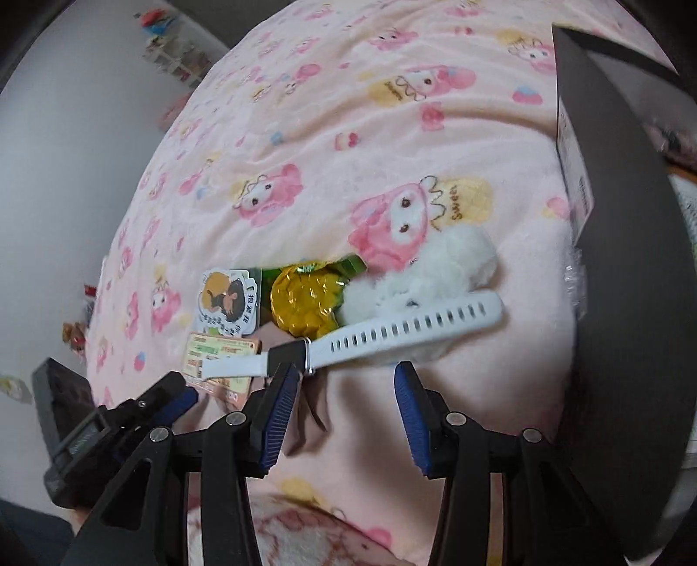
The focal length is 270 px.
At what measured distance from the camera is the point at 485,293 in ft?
0.37

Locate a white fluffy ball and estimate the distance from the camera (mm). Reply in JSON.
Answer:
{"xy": [440, 266], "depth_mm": 124}

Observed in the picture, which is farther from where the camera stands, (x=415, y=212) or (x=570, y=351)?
(x=415, y=212)

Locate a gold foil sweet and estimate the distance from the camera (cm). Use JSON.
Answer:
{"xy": [305, 305], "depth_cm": 16.7}

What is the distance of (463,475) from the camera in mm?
53

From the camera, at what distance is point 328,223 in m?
0.21

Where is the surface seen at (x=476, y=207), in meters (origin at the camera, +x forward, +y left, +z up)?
(0.150, -0.084, 0.057)

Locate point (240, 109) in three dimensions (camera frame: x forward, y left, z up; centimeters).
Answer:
(39.4, 19.9, 35.7)

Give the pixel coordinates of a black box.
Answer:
[619,261]

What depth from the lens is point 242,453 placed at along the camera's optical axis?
2.68 inches

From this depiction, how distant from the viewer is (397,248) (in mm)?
172

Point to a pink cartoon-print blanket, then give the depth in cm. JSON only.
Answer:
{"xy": [349, 131], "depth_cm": 22.6}

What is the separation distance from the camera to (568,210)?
11.9 centimetres

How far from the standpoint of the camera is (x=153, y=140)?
1.44m

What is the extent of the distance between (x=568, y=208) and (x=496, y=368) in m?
0.11

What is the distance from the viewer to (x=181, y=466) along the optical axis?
0.205 ft

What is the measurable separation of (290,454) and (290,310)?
0.10m

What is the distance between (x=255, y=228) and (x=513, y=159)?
0.23 meters

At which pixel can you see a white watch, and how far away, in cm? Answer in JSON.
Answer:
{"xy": [392, 335], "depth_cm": 12.5}

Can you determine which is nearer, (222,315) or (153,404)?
(153,404)

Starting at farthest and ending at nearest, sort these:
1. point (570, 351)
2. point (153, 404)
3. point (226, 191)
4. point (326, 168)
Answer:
point (226, 191) > point (326, 168) > point (153, 404) > point (570, 351)

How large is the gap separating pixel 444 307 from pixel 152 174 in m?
0.83

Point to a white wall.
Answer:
(65,196)
